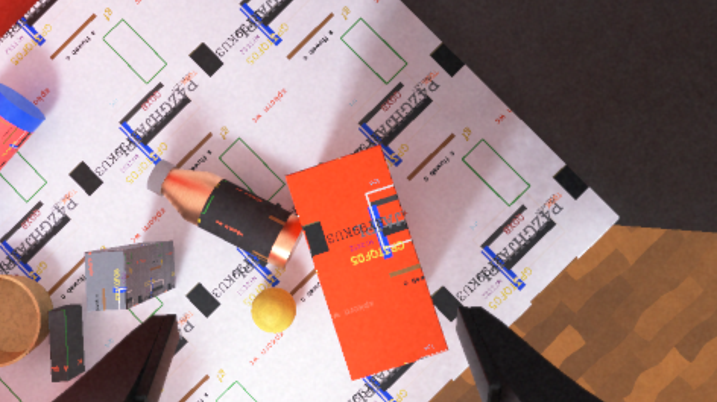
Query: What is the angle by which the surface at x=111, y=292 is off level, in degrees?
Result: ~0°
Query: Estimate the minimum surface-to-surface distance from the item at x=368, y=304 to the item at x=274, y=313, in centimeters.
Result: ~4 cm
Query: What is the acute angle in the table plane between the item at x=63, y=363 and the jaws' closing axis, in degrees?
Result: ~87°
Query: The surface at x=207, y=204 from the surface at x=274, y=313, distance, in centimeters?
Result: ~11 cm
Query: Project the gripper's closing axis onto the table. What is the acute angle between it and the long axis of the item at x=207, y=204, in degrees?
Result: ~28°
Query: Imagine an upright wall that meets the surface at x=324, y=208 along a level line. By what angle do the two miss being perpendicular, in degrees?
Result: ~0°
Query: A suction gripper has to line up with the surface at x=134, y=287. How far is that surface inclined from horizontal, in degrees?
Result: ~90°
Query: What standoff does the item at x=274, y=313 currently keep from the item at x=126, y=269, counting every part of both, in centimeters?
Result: ~7 cm
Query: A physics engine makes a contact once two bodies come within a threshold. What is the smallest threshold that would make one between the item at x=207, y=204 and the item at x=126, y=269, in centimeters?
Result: ~3 cm
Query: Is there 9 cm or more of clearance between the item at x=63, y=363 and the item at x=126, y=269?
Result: nope
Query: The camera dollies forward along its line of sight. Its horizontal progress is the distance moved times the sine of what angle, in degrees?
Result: ~0°
